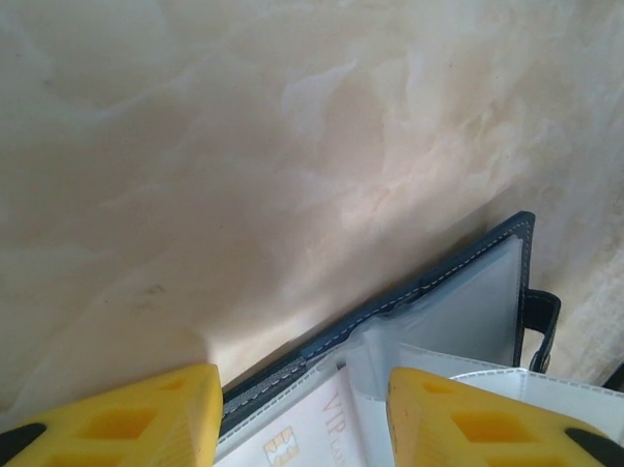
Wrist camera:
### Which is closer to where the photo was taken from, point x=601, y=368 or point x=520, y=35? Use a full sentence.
Measured from the camera, the closer of point x=601, y=368 and point x=520, y=35 is point x=520, y=35.

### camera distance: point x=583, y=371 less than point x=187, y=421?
no

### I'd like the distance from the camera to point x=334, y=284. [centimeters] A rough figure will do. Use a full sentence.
The estimated depth of point x=334, y=284 from the camera is 11 cm.

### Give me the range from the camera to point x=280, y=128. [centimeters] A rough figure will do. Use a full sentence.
Point x=280, y=128 lies at roughly 8 cm from the camera.

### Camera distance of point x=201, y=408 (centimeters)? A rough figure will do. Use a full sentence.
From the viewpoint of this photo, point x=201, y=408 is 8 cm away.

